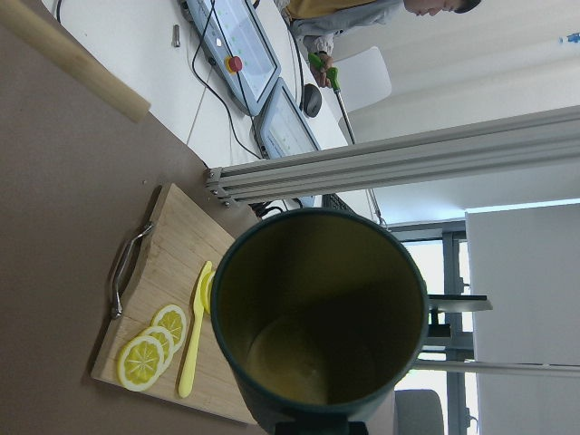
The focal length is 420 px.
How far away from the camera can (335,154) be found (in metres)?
0.540

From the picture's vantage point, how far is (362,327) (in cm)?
21.1

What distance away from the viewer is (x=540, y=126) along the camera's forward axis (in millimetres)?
436

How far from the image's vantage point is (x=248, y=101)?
90.8cm

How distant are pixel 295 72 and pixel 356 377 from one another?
113.7 centimetres

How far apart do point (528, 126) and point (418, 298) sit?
1.208 feet

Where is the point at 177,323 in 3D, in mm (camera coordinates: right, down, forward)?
(-139, 127, 519)

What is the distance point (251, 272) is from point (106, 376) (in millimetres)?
326

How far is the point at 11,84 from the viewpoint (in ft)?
1.258

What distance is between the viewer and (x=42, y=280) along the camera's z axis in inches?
15.40

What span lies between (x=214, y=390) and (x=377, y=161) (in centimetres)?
37.5

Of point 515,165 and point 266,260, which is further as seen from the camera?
point 515,165

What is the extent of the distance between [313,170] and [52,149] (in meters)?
0.299

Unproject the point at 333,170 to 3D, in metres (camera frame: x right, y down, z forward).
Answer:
(0.055, -0.064, 0.548)

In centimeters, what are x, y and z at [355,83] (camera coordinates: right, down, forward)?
(34.6, -72.3, 223.6)

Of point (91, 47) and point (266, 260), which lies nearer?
point (266, 260)

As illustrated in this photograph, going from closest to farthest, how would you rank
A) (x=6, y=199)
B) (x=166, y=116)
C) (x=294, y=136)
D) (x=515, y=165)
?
(x=6, y=199), (x=515, y=165), (x=166, y=116), (x=294, y=136)

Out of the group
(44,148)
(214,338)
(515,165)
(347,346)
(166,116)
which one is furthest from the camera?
(166,116)

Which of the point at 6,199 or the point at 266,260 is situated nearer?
the point at 266,260

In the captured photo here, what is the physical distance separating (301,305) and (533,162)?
383 millimetres

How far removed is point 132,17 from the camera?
67.6cm

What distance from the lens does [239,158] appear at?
91.6 cm

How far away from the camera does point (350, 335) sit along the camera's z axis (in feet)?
0.717
